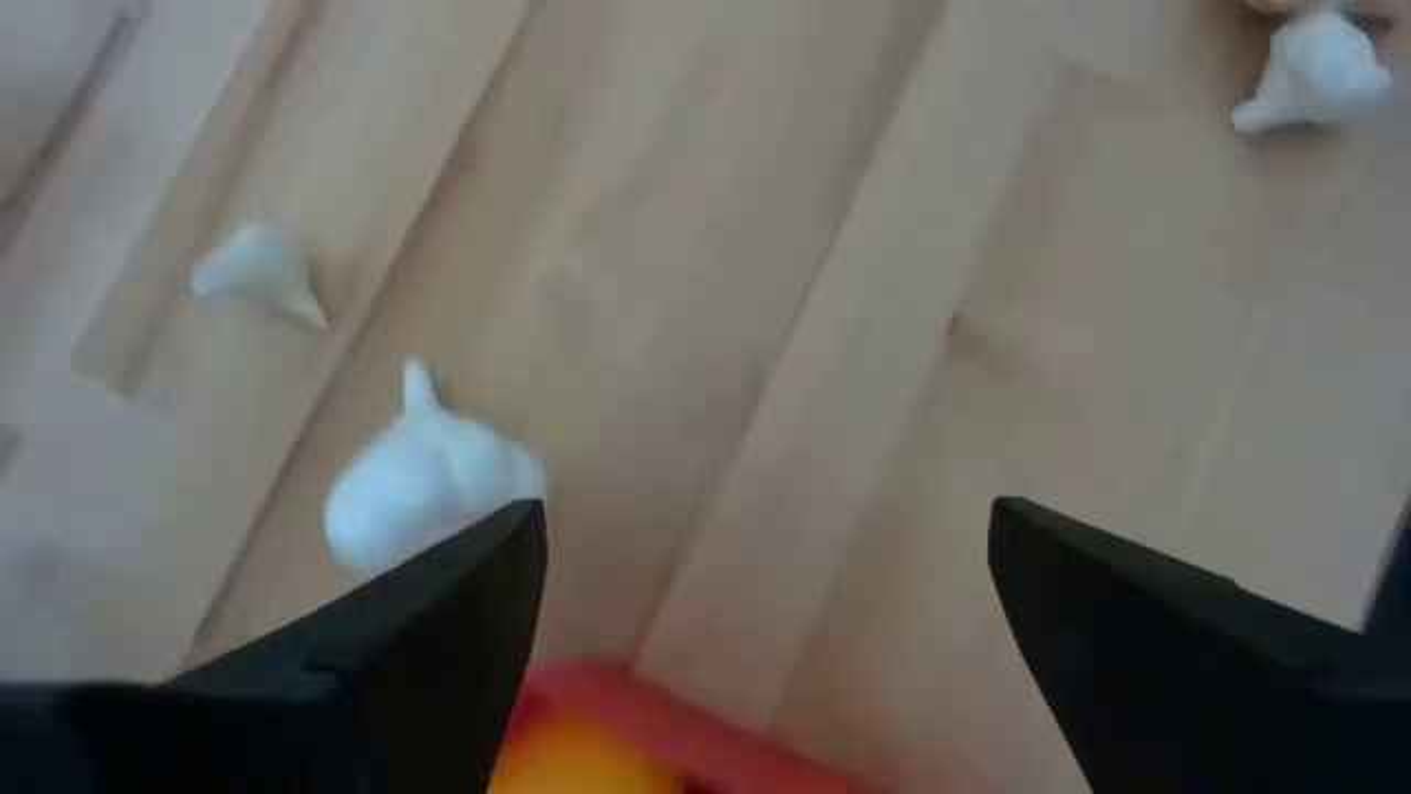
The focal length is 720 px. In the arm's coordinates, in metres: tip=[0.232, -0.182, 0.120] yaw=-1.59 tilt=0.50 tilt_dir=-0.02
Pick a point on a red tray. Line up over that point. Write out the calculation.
Red tray: at (664, 739)
Where the gripper would land: (743, 518)
Error right in the picture ≈ -0.022 m
Error up in the picture ≈ -0.053 m
Picture right, in the arm's axes = (cos(yaw), sin(yaw)) = (cos(-1.59), sin(-1.59)) = (-0.019, -1.000)
Picture up, in the arm's axes = (-sin(yaw), cos(yaw)) = (1.000, -0.019)
Move = error right × picture right + error up × picture up = -0.022 × (-0.019, -1.000) + (-0.053) × (1.000, -0.019) = (-0.053, 0.023) m
Goal = tip + move = (0.232, -0.182) + (-0.053, 0.023) = (0.179, -0.159) m
Distance to move = √((-0.053)² + 0.023²) = 0.058 m
Lined up before moving (within 0.02 m)? 0.058 ≥ 0.02, so no
